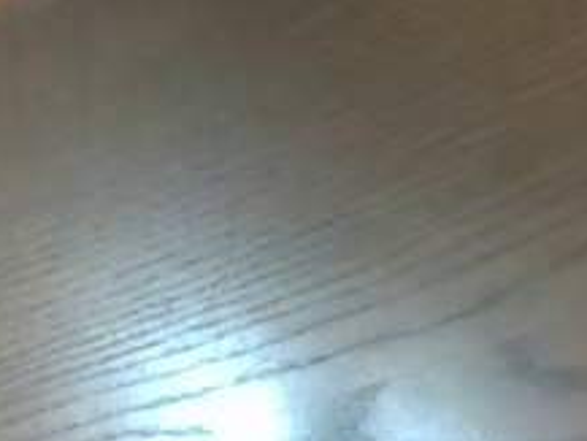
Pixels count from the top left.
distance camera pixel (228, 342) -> approx. 348 mm
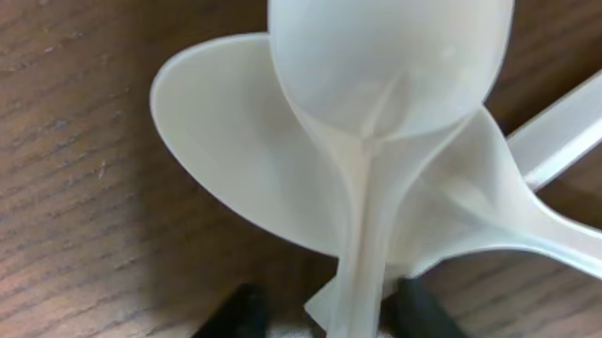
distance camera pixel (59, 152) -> approx. 95 mm
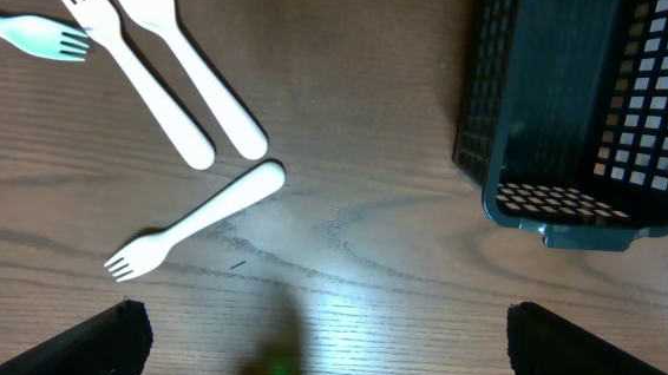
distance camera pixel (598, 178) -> approx. 289 mm
